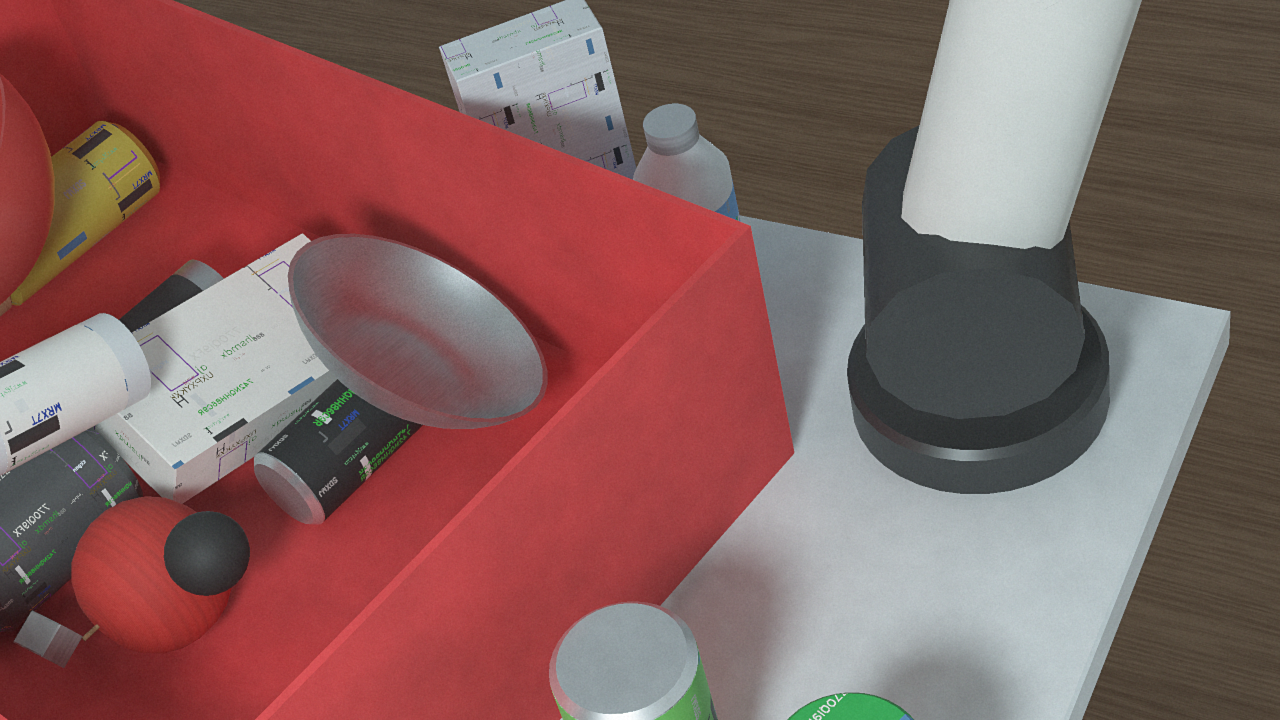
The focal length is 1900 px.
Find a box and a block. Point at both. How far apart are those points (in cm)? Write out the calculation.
Box: at (219, 380), depth ≈ 106.9 cm
Block: at (48, 639), depth ≈ 97.5 cm
Offset in the image plane ≈ 14.8 cm
Depth offset = 106.9 − 97.5 = 9.4 cm
Distance = √(offset in the image plane² + depth offset²) = √(14.8² + 9.4²) = 17.5 cm
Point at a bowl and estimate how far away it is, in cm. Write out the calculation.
Pixel: (414, 333)
Opposite edges: (288, 272), (541, 399)
Size in pixels = √((541 − 288)² + (399 − 272)²) = 283 px
True size ≈ 15.2 cm
Distance = focal length × true size ÷ size in pixels = 1900 × 15.2 ÷ 283 = 102.0 cm
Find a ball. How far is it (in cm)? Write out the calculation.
Pixel: (206, 553)
Opposite edges: (164, 553), (249, 553)
Size in pixels = 249 − 164 = 85 px
True size ≈ 4.2 cm
Distance = focal length × true size ÷ size in pixels = 1900 × 4.2 ÷ 85 = 93.9 cm
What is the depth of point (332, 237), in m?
1.059
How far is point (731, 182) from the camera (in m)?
1.094
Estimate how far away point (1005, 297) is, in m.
0.913
